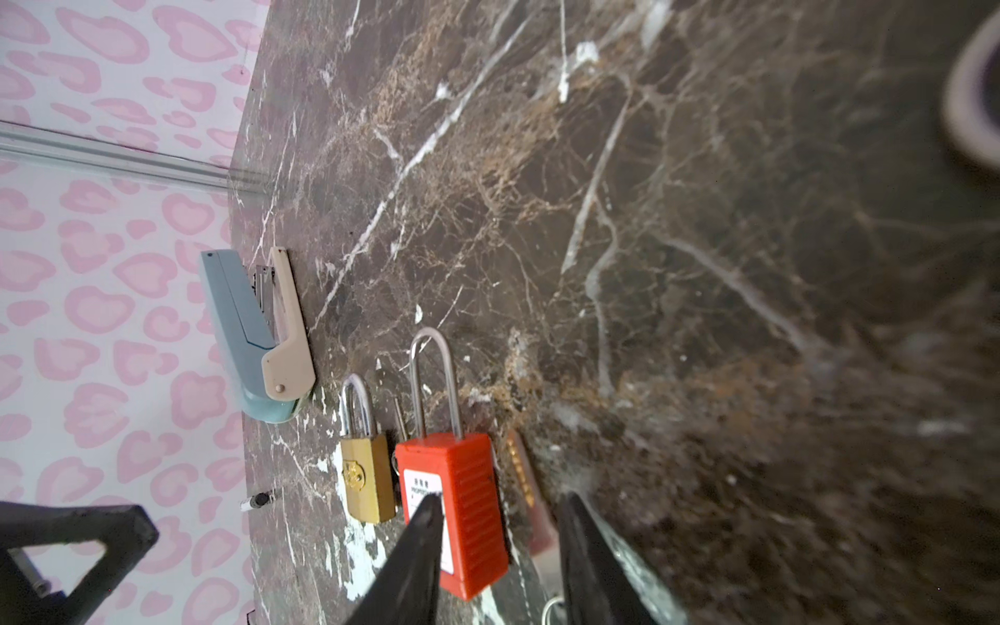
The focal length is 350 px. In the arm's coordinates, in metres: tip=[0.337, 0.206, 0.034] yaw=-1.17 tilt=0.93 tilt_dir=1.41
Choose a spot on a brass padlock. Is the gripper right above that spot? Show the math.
Brass padlock: at (366, 474)
Where the gripper would land: (550, 483)
Error right in the picture ≈ -0.106 m
Error up in the picture ≈ -0.028 m (as if seen from straight overhead; perspective puts the point's pixel above the landing spot)
Picture right, in the arm's axes = (cos(yaw), sin(yaw)) = (cos(-1.17), sin(-1.17)) = (0.390, -0.921)
Picture up, in the arm's axes = (-sin(yaw), cos(yaw)) = (0.921, 0.390)
Move = error right × picture right + error up × picture up = -0.106 × (0.390, -0.921) + (-0.028) × (0.921, 0.390) = (-0.067, 0.087) m
Goal = tip + move = (0.337, 0.206) + (-0.067, 0.087) = (0.270, 0.293) m
Distance to move = √((-0.067)² + 0.087²) = 0.110 m
Lined up (within 0.02 m)? 0.110 ≥ 0.02, so no
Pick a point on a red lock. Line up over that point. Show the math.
Red lock: at (446, 463)
Where the gripper would land: (550, 483)
Error right in the picture ≈ -0.028 m
Error up in the picture ≈ 0.003 m
Picture right, in the arm's axes = (cos(yaw), sin(yaw)) = (cos(-1.17), sin(-1.17)) = (0.390, -0.921)
Picture up, in the arm's axes = (-sin(yaw), cos(yaw)) = (0.921, 0.390)
Move = error right × picture right + error up × picture up = -0.028 × (0.390, -0.921) + 0.003 × (0.921, 0.390) = (-0.008, 0.027) m
Goal = tip + move = (0.337, 0.206) + (-0.008, 0.027) = (0.329, 0.233) m
Distance to move = √((-0.008)² + 0.027²) = 0.028 m
Lined up already (within 0.02 m)? 0.028 ≥ 0.02, so no
